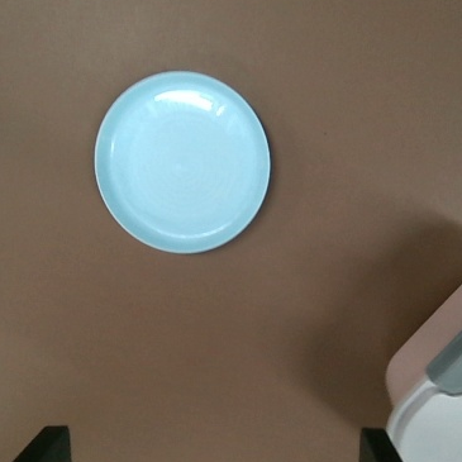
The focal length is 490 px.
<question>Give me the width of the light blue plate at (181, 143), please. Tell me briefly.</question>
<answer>About 7 in across.</answer>
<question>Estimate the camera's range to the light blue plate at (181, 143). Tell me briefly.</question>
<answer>Around 20 in.</answer>
